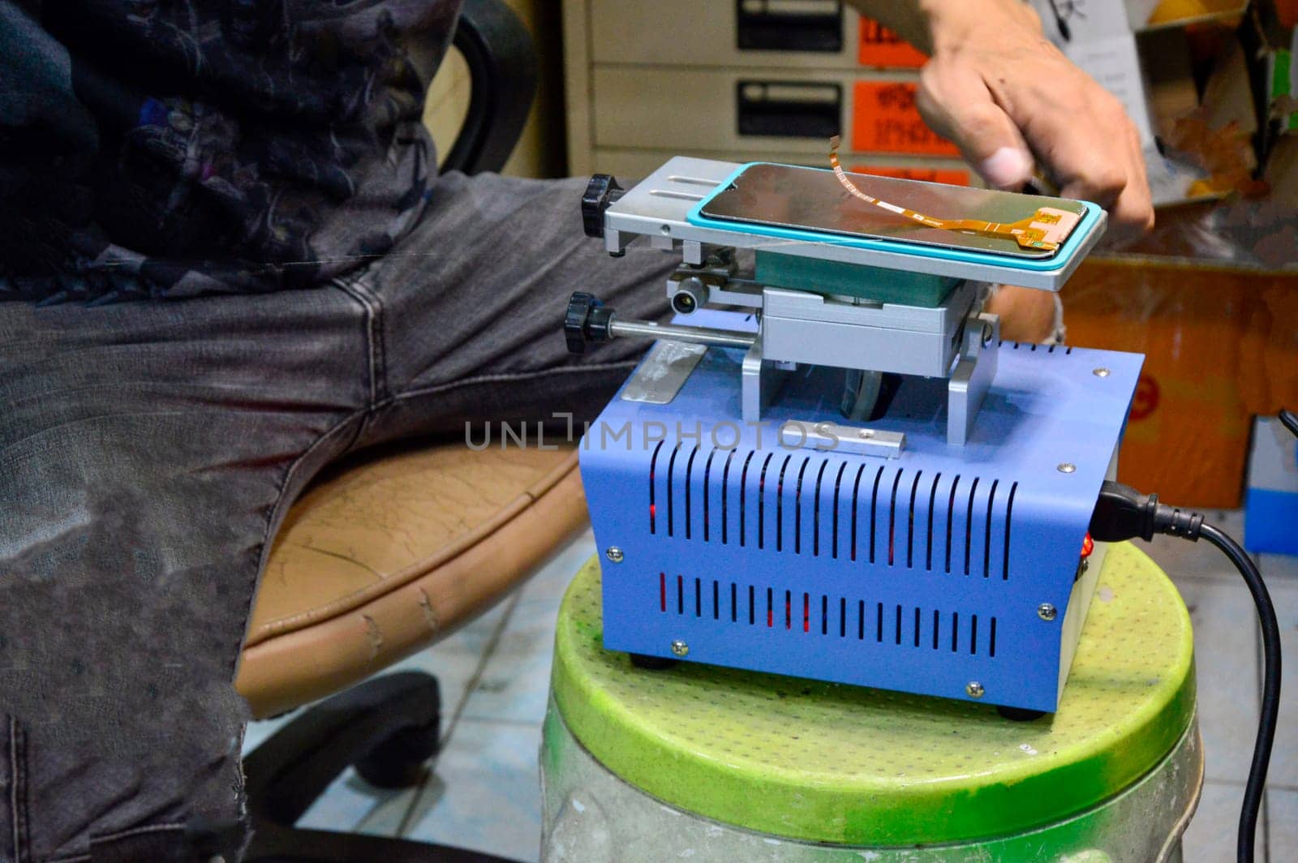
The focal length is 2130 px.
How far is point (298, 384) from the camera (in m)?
1.037
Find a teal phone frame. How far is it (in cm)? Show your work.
Position in the image: (896, 244)
Opposite edges: (689, 213), (1075, 252)
Apparent size = sqrt((1075 - 689)^2 + (252 - 213)^2) = 388 px
Actual size ≈ 14.9 cm
Depth = focal length * actual size / apparent size = 2130 * 14.9 / 388 = 81.8 cm
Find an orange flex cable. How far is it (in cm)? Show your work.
Position in the image: (1019, 231)
Opposite edges: (835, 174), (1066, 237)
Apparent size = sqrt((1066 - 835)^2 + (237 - 174)^2) = 239 px
Actual size ≈ 9.4 cm
Depth = focal length * actual size / apparent size = 2130 * 9.4 / 239 = 83.8 cm
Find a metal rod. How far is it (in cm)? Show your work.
Position in the image: (681, 334)
Opposite edges: (609, 326), (756, 341)
Apparent size = sqrt((756 - 609)^2 + (341 - 326)^2) = 148 px
Actual size ≈ 6.3 cm
Depth = focal length * actual size / apparent size = 2130 * 6.3 / 148 = 90.7 cm
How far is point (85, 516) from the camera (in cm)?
92.5
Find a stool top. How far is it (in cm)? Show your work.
Position in the image: (880, 731)
Opposite edges: (584, 741), (1192, 715)
Apparent size = sqrt((1192 - 584)^2 + (741 - 715)^2) = 609 px
Actual size ≈ 24.8 cm
Depth = focal length * actual size / apparent size = 2130 * 24.8 / 609 = 86.7 cm
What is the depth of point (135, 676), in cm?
91.5
